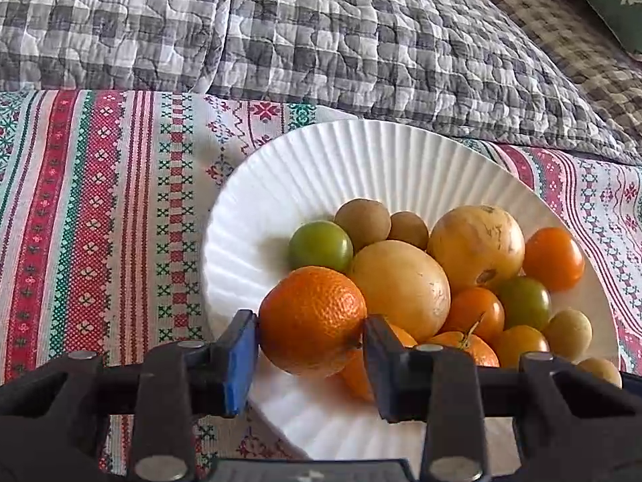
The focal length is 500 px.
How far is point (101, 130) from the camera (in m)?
0.256
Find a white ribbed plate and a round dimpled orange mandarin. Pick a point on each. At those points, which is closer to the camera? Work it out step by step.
White ribbed plate: pixel (358, 166), depth: about 26.6 cm
Round dimpled orange mandarin: pixel (313, 320), depth: about 14.3 cm
Compare the depths: 14.3 < 26.6
Closer: round dimpled orange mandarin
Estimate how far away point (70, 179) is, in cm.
23.8
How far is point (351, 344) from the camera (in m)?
0.147
